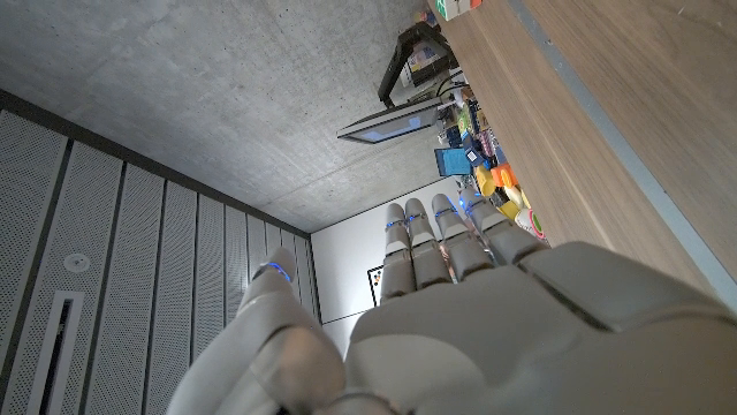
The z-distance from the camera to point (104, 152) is 4 ft.
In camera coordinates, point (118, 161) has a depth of 4 ft.
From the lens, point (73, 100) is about 4 ft away.
